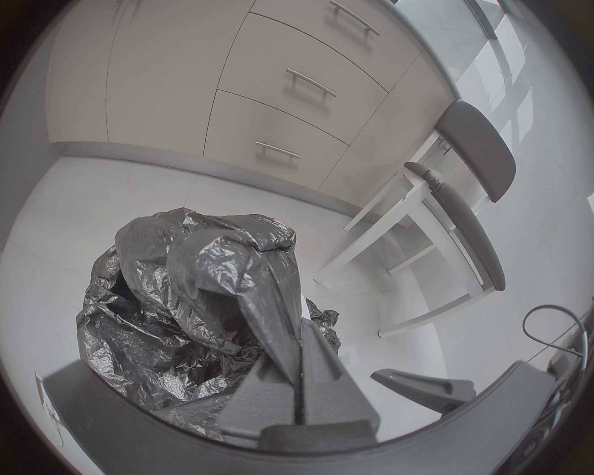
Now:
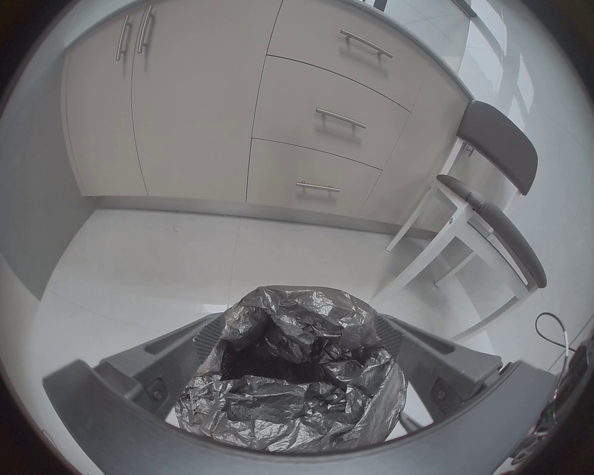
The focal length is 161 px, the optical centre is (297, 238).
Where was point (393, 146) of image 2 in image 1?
[364, 124]
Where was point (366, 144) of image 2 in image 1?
[335, 115]
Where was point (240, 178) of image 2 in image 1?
[199, 130]
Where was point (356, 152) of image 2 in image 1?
[323, 121]
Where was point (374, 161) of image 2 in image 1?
[341, 135]
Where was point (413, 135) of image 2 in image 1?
[388, 117]
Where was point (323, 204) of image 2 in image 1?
[283, 170]
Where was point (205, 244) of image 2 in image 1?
[156, 196]
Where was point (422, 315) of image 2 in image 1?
[369, 298]
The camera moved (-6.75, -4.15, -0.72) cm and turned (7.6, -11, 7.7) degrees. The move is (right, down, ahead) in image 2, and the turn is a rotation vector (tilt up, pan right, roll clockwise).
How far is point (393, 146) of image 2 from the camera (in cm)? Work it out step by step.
Match in image 1: (364, 124)
Lens distortion: too large to triangulate
Depth by eye ~ 44.6 cm
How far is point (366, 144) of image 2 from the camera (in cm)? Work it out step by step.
Match in image 1: (335, 115)
Lens distortion: too large to triangulate
Depth by eye ~ 44.0 cm
